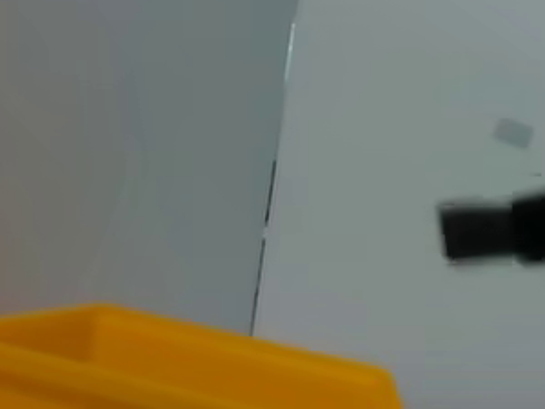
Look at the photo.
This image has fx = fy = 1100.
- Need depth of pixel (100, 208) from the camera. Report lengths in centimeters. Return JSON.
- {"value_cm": 73.5}
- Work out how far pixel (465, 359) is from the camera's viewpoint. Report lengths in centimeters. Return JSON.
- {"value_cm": 93.8}
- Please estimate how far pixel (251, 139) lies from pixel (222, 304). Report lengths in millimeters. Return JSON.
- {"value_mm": 138}
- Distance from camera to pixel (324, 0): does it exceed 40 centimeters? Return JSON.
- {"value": true}
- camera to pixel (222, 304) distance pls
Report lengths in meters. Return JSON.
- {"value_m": 0.912}
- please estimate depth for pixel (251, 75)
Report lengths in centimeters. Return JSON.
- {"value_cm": 89.9}
